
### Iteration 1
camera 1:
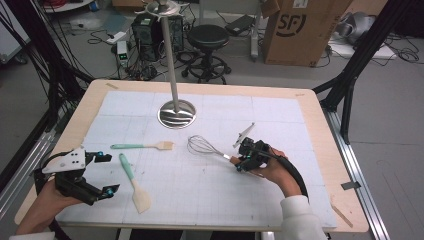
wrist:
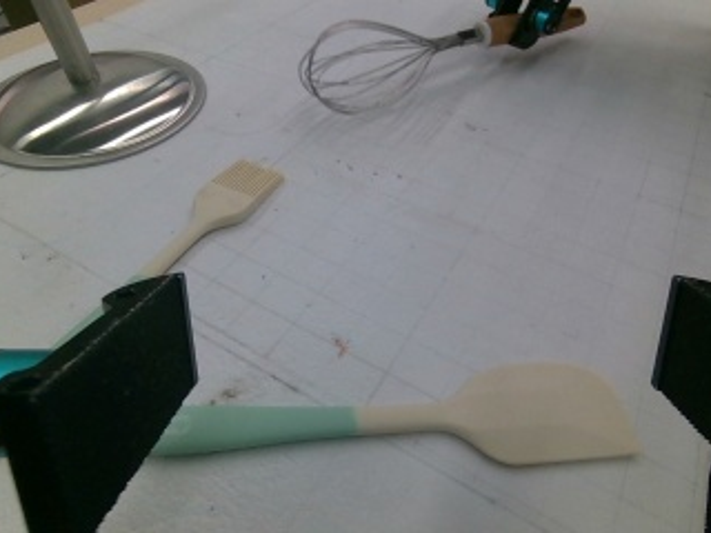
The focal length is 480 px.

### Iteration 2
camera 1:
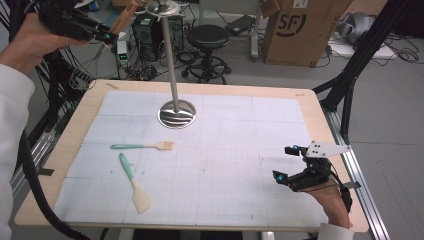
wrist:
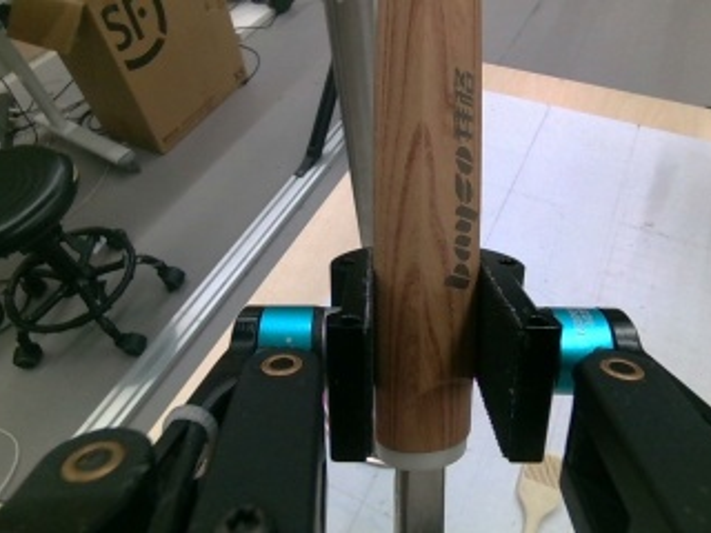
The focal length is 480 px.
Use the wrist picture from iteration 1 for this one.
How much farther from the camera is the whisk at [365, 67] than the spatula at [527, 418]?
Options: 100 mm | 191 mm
191 mm

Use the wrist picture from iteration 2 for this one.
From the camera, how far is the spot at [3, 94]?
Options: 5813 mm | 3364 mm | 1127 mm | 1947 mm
1947 mm

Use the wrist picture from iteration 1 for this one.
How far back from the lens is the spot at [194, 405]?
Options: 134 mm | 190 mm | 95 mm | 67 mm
190 mm

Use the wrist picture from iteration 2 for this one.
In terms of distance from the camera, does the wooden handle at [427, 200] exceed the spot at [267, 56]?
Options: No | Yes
No

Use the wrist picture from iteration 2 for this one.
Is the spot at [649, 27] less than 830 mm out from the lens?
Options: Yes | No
No

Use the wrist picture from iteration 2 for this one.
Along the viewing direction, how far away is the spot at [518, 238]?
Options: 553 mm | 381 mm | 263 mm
553 mm

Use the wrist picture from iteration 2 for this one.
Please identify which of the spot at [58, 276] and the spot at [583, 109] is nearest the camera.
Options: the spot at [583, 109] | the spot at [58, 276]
the spot at [583, 109]

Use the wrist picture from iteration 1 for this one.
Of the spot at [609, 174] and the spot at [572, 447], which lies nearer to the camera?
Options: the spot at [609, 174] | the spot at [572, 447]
the spot at [572, 447]

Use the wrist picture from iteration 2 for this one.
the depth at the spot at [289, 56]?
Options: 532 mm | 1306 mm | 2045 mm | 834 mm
2045 mm

